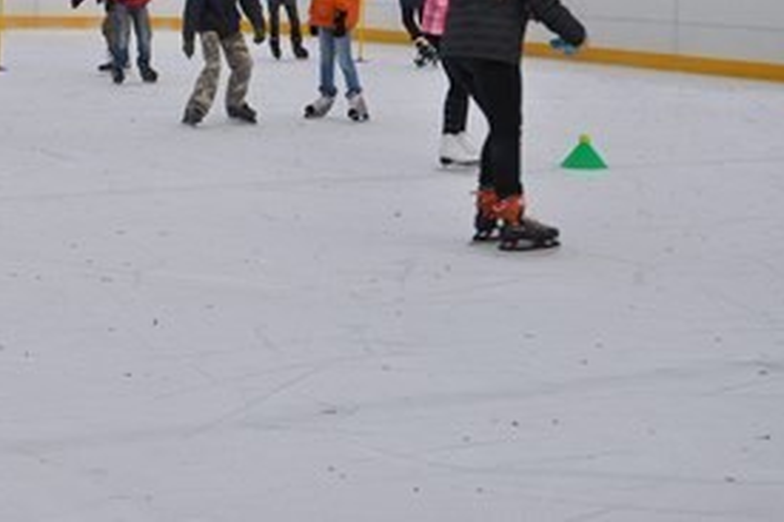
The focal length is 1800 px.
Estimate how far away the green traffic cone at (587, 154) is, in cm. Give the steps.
Opposite edges: (560, 164), (607, 164)
Physical size ≈ 27.4 cm
Size in the image = 607 - 560 = 47 px
Distance = focal length · physical size / size in the image = 1800 · 27.4 / 47 = 1049.4 cm
